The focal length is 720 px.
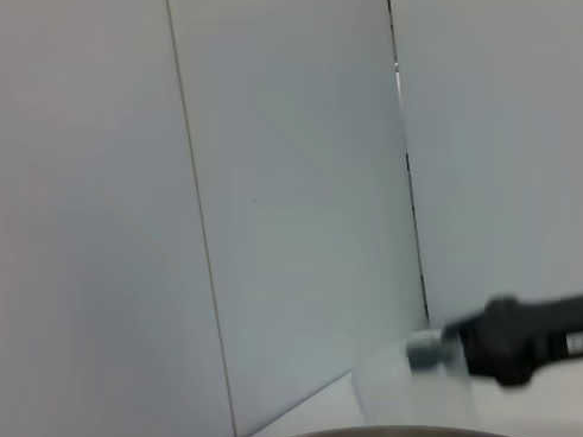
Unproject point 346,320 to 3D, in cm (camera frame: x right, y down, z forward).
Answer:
(5.9, 10.9, 77.8)

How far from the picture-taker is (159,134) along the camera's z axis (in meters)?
0.57

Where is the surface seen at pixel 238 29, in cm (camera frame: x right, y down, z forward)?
(-4.8, -17.0, 65.9)

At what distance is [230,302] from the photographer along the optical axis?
2.063ft

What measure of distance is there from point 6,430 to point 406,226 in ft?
1.87

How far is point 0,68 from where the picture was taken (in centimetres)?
46.0

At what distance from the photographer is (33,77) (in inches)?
18.89

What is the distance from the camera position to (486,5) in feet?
2.67

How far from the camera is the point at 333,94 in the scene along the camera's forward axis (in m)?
0.78

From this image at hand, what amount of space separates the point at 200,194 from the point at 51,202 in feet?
0.49

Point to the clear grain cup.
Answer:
[412,392]

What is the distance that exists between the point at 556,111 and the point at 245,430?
0.46m

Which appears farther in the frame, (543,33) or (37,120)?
(543,33)

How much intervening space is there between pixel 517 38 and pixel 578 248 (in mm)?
233

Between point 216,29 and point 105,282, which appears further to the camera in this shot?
point 216,29

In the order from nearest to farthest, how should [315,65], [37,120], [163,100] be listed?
[37,120], [163,100], [315,65]

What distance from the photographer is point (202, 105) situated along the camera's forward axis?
615mm

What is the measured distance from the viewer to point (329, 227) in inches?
30.02
